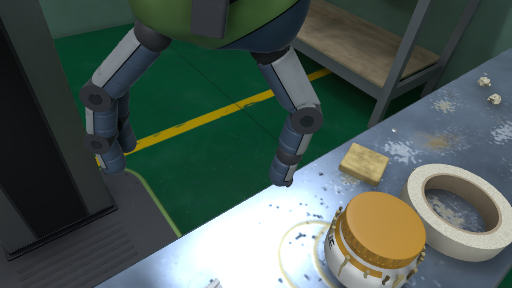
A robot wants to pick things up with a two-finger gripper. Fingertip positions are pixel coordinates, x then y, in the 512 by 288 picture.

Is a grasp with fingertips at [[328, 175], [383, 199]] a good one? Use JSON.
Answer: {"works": false, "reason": "misses"}

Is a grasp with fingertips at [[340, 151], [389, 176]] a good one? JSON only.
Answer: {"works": true}

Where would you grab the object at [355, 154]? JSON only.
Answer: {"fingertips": [[337, 153], [391, 178]]}

